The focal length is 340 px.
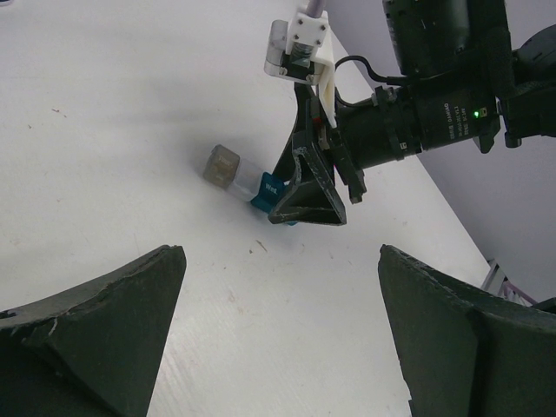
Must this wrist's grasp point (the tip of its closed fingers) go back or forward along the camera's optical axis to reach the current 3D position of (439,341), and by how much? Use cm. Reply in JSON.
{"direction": "back", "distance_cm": 5.9}

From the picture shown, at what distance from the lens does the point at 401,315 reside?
0.388ft

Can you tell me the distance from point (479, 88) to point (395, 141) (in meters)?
0.067

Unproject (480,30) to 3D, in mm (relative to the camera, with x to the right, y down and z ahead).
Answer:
(134, -120, 223)

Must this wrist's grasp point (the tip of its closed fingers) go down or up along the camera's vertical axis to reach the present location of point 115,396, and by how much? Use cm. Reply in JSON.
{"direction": "down", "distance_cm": 3.2}

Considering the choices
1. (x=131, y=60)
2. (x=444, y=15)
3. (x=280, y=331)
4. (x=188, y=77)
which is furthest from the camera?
(x=188, y=77)

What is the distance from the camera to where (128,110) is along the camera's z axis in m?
0.326

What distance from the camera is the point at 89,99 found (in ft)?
1.005

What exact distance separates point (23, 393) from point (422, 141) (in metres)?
0.280

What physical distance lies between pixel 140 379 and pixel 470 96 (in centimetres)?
26.9

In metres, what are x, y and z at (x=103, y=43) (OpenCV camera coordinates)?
(-0.180, -0.173, 0.348)

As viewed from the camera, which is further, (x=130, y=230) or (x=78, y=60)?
(x=78, y=60)

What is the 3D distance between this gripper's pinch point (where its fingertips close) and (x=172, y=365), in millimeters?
154

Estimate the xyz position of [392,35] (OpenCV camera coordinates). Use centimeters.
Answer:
(8.0, -12.5, 23.8)

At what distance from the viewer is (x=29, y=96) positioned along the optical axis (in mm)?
275

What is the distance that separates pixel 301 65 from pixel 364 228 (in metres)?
0.287

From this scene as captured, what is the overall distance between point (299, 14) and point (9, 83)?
237 millimetres

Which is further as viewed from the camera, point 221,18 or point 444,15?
point 221,18

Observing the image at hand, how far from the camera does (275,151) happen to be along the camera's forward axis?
0.431 metres

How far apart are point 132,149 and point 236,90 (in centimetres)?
18.4

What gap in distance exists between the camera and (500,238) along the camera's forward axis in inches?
26.88

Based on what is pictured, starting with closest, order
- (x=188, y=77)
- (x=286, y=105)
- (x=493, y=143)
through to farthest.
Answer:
(x=493, y=143) → (x=188, y=77) → (x=286, y=105)

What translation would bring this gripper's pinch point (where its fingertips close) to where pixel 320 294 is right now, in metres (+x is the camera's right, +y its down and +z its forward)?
(0.044, 0.070, 0.213)

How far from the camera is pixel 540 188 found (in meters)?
0.619

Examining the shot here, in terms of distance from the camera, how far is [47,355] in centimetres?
6.5

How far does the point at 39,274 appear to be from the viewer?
223 millimetres

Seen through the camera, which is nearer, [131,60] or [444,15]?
[444,15]
